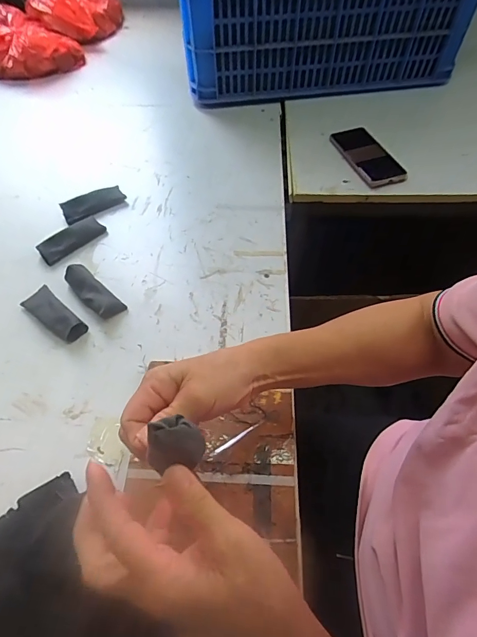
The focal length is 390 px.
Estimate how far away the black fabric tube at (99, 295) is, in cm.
54.6
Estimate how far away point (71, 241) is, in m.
0.602
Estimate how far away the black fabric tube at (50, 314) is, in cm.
53.1
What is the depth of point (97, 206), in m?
0.646
